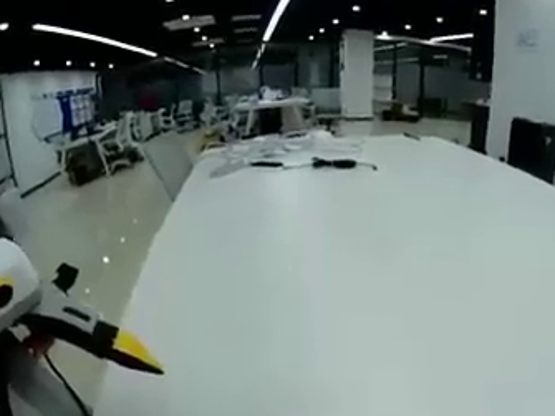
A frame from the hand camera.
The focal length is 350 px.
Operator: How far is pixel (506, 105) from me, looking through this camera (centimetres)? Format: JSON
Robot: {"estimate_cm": 256.3}
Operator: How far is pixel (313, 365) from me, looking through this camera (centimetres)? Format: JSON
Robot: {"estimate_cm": 34.6}
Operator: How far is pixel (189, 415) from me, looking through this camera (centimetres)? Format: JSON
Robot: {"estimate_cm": 29.8}
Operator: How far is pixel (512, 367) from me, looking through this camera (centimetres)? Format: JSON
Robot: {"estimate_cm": 29.3}
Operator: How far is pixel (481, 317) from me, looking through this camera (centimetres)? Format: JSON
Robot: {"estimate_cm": 38.0}
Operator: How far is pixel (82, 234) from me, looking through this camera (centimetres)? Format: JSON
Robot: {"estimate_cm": 329.0}
